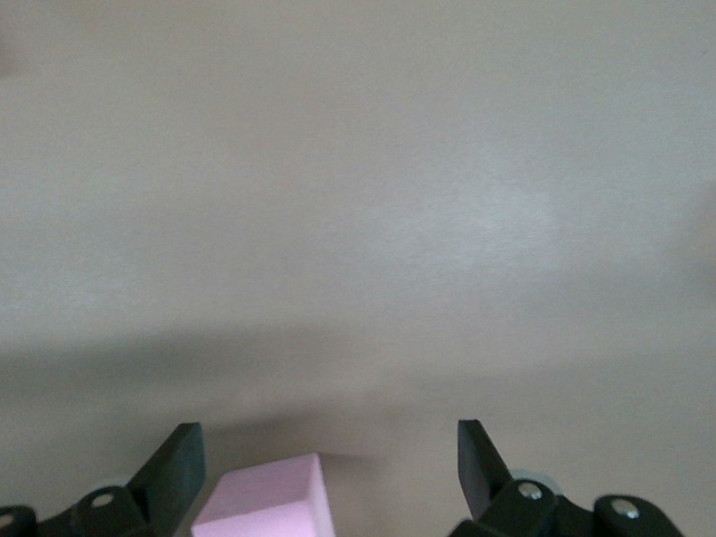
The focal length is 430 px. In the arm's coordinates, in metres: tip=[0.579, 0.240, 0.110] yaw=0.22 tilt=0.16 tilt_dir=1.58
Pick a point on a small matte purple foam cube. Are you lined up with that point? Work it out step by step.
Small matte purple foam cube: at (274, 498)
Going straight down, the gripper lands at: (336, 370)
Error right in the image ≈ -0.032 m
Error up in the image ≈ -0.056 m
Image right, in the arm's axes = (cos(yaw), sin(yaw)) = (cos(0.22), sin(0.22)) = (0.976, 0.218)
Image up, in the arm's axes = (-sin(yaw), cos(yaw)) = (-0.218, 0.976)
Move = error right × image right + error up × image up = -0.032 × (0.976, 0.218) + (-0.056) × (-0.218, 0.976) = (-0.019, -0.062) m
New position = tip + move = (0.579, 0.240) + (-0.019, -0.062) = (0.560, 0.178) m
Distance to move = √((-0.019)² + (-0.062)²) = 0.065 m
Lined up (within 0.02 m)? 0.065 ≥ 0.02, so no
